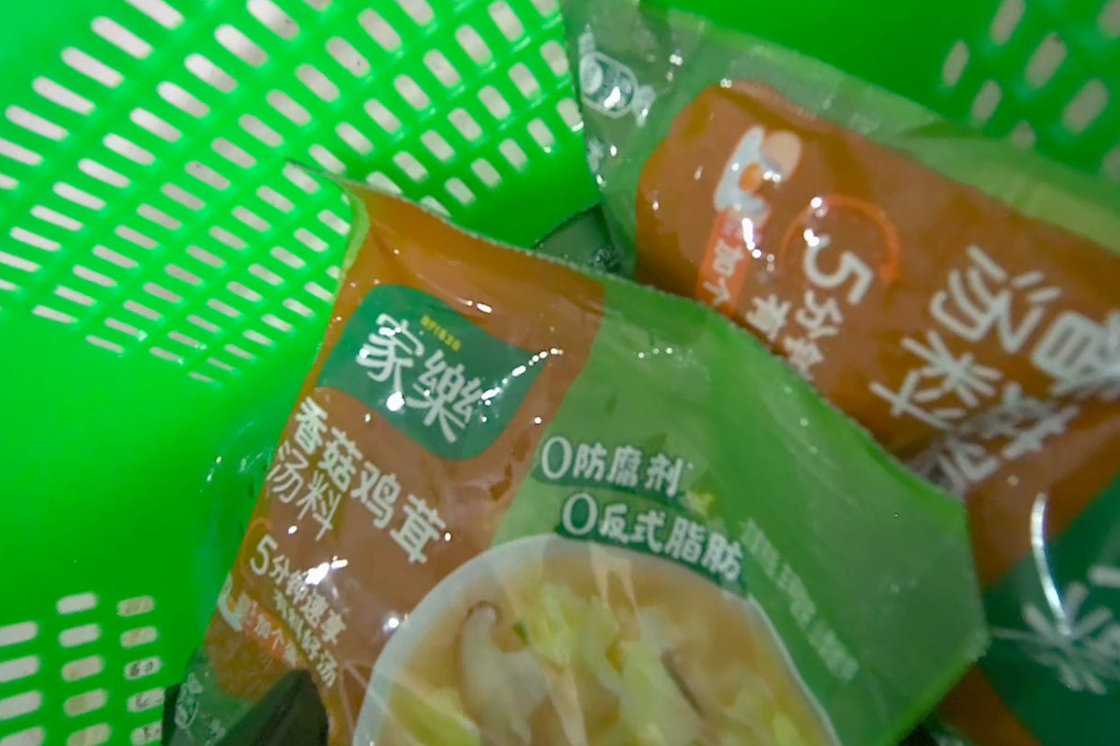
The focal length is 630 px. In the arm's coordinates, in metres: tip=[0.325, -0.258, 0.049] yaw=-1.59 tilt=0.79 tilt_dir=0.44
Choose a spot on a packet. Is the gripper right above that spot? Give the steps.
Packet: pixel (579, 538)
Where the gripper would land: (571, 701)
Error right in the picture ≈ 0.006 m
Error up in the picture ≈ 0.023 m
Picture right, in the arm's axes = (cos(yaw), sin(yaw)) = (cos(-1.59), sin(-1.59)) = (-0.019, -1.000)
Picture up, in the arm's axes = (-sin(yaw), cos(yaw)) = (1.000, -0.019)
Move = error right × picture right + error up × picture up = 0.006 × (-0.019, -1.000) + 0.023 × (1.000, -0.019) = (0.023, -0.006) m
Target = tip + move = (0.325, -0.258) + (0.023, -0.006) = (0.348, -0.264) m
Distance to move = √(0.023² + (-0.006)²) = 0.024 m
Lined up (within 0.02 m)? 0.024 ≥ 0.02, so no
